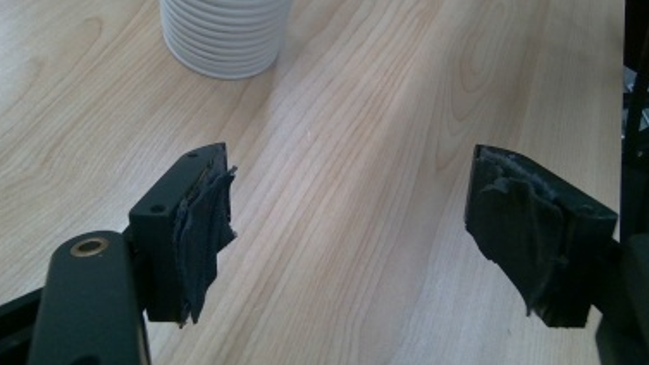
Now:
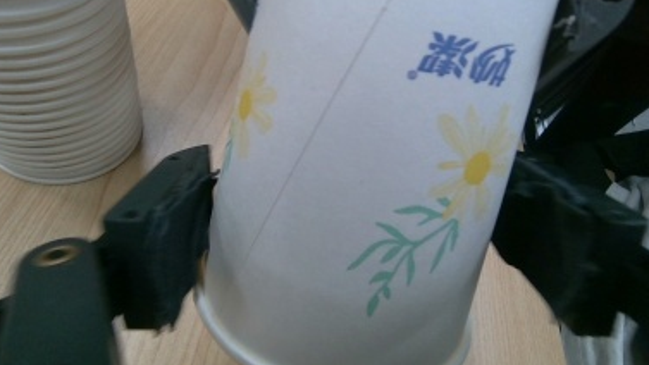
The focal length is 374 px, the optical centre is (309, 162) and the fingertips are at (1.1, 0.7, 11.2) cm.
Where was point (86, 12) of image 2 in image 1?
out of view
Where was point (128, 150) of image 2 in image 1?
[266, 64]
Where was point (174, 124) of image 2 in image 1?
[304, 53]
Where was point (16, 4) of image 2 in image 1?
out of view
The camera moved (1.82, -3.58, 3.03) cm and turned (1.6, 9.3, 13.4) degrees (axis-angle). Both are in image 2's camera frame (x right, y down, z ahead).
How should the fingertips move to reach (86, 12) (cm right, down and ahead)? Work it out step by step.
Same point in image 1: out of view, so can't triangulate
Depth by eye ≈ 12.0 cm
Right of the camera = (x − centre x) × depth / focal length = (86 − 309) × 12.0 / 374 = -7.2 cm
Down from the camera = (y − centre y) × depth / focal length = (12 − 162) × 12.0 / 374 = -4.8 cm
Offset = (right, down, depth) − fingertips = (-7.2, -4.8, 12.0) − (1.1, 0.7, 11.2) = (-8.3, -5.5, 0.8) cm
Between the fingers? no
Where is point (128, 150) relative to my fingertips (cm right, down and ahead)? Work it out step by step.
Same point in image 1: (266, 64)
Lens distortion: small
Without the rotation = (266, 64) rotated by (-1.6, -9.3, -13.4) degrees = (182, 92)
Shift in y = 92 − 150 = -58 px
Pixels from centre = 92 − 162 = -70 px
Depth = (focal length × move down − pixels from centre × move ahead) / shift = (374 × (-3.58) − (-70) × 3.03) / (-58) = (-1338.92 − (-212.1)) / (-58) = -1126.82 / (-58) = 19.4 cm
Right of the camera = (x − centre x) × depth / focal length = (128 − 309) × 19.4 / 374 = -9.4 cm
Down from the camera = (y − centre y) × depth / focal length = (150 − 162) × 19.4 / 374 = -0.6 cm
Offset = (right, down, depth) − fingertips = (-9.4, -0.6, 19.4) − (1.1, 0.7, 11.2) = (-10.5, -1.3, 8.2) cm
Between the fingers? no
